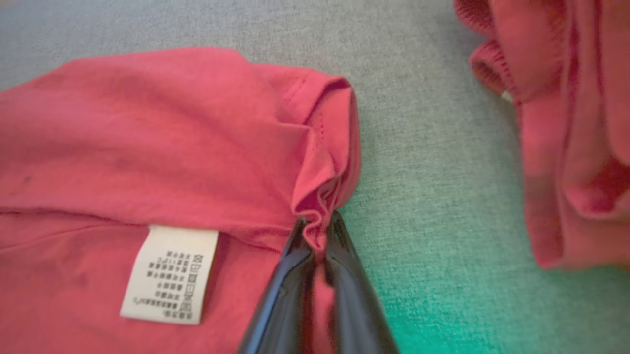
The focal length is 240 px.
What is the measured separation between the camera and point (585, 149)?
0.198ft

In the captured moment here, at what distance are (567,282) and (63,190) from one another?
0.203 metres

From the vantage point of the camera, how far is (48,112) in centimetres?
10.4

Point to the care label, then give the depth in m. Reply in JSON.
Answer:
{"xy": [170, 273], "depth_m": 0.087}

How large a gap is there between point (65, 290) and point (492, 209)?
0.572 ft

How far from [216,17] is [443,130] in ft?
0.460

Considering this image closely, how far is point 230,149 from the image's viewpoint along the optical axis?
9.9cm

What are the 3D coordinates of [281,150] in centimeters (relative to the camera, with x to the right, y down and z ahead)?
(-1.3, -1.8, 9.4)

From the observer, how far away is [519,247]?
0.091m

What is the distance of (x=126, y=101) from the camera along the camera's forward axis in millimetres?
107

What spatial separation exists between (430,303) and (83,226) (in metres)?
0.144

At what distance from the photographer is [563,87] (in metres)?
0.065

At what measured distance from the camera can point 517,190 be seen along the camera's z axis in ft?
0.313

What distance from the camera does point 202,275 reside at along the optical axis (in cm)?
8.7

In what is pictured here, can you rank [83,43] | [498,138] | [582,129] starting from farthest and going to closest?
1. [83,43]
2. [498,138]
3. [582,129]

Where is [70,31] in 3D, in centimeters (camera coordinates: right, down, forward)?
(-16.4, -11.1, 15.2)

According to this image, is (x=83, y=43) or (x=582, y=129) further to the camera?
(x=83, y=43)
